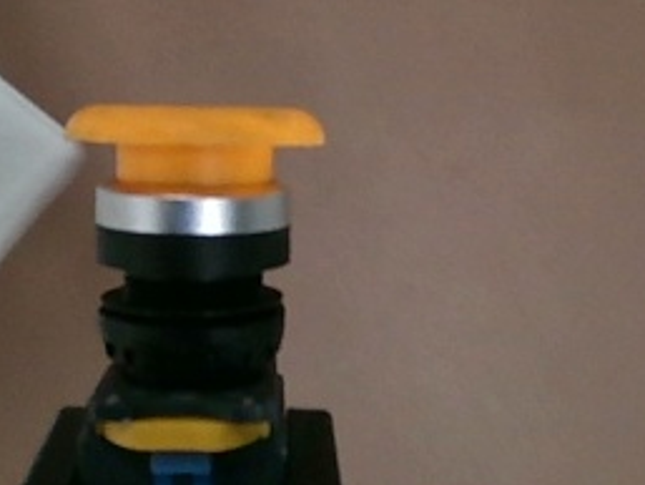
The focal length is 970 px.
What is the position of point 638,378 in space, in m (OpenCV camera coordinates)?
(0.167, 0.070, 0.538)

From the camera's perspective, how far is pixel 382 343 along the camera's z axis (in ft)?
1.715

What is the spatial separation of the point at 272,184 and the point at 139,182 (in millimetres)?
20

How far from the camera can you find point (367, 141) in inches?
20.22

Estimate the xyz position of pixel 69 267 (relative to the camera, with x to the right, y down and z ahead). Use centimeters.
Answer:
(-13.2, 1.2, 50.4)

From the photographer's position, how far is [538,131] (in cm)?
52.2

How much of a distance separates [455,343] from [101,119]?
0.407 meters

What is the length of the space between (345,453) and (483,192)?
0.154 metres

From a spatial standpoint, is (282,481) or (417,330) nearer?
(282,481)

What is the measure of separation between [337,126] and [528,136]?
4.02 inches

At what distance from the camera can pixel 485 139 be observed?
520 mm

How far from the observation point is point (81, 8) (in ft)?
1.618

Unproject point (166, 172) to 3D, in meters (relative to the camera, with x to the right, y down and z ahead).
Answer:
(-0.023, -0.010, 0.140)

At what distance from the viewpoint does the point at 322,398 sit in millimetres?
522

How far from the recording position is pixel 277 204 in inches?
5.60

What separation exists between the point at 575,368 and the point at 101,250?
43.0cm

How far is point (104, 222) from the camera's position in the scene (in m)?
0.141

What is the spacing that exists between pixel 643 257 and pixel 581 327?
0.051m

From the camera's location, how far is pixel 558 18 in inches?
20.39
